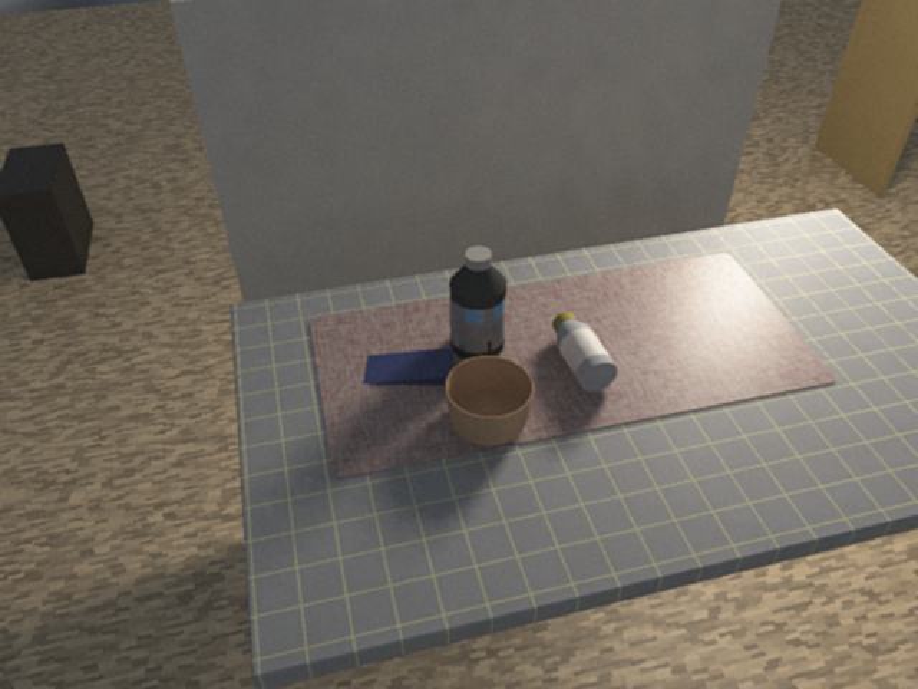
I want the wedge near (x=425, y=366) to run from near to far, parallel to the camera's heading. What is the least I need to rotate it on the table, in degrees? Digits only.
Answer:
88
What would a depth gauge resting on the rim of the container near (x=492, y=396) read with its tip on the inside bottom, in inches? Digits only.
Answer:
1.9
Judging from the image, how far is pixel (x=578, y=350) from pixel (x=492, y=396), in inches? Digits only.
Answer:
4.4
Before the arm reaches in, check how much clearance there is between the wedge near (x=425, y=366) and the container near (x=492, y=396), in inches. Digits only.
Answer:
0.8
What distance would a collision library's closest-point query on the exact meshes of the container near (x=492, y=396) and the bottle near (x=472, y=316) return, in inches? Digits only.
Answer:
1.8
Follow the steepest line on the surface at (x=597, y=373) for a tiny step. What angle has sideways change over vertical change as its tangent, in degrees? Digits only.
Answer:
1
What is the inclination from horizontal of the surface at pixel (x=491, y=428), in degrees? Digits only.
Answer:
86
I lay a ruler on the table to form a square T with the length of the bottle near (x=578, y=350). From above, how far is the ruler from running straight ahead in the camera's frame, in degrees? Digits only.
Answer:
72
